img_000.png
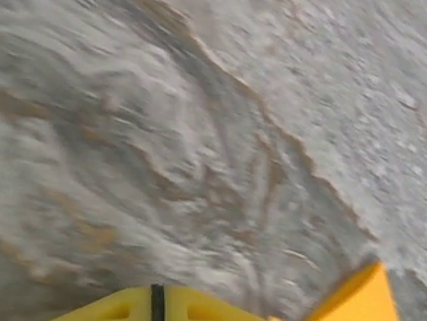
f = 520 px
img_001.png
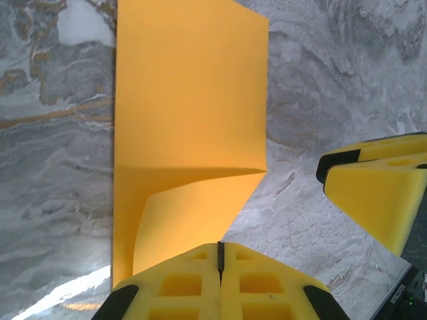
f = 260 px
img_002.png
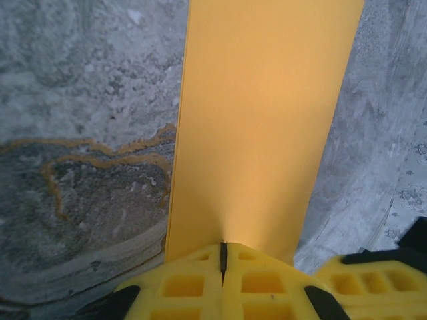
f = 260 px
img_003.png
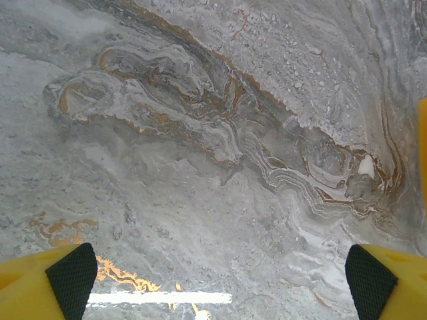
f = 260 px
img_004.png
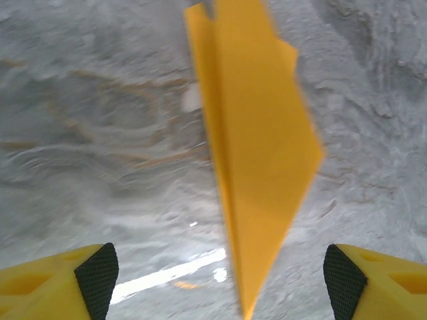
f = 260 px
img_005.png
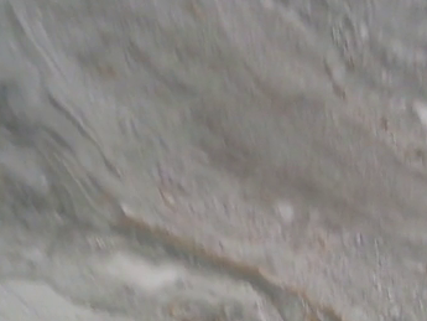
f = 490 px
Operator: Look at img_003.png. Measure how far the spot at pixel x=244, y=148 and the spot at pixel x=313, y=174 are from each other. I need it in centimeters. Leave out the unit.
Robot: 6.1
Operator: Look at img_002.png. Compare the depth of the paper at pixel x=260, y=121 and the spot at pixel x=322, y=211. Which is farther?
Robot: spot at pixel x=322, y=211
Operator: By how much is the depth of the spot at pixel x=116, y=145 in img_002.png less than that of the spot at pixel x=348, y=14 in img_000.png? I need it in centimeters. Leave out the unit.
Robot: 10.3
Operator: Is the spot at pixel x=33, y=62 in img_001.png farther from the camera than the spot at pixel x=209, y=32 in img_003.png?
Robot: no
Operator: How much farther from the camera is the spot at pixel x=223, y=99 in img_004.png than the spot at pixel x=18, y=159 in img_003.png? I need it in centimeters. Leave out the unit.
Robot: 5.6
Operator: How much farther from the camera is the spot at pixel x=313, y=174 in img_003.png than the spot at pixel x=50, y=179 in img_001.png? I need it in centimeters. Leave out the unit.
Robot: 9.1
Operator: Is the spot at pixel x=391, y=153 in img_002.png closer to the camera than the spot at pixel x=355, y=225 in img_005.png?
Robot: no
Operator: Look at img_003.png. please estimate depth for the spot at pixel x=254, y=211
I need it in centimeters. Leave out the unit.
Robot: 16.7
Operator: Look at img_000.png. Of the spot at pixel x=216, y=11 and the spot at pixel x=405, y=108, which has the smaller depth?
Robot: spot at pixel x=216, y=11
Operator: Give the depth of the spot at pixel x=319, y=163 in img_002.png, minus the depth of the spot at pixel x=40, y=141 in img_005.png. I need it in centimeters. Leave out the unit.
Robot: -10.5
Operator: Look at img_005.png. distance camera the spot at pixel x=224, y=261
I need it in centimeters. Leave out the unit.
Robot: 24.8
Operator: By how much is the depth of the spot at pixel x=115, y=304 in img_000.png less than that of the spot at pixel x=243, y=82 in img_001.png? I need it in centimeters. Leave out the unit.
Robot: 7.0
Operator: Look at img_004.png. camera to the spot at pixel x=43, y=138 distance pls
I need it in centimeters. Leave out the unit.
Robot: 12.0
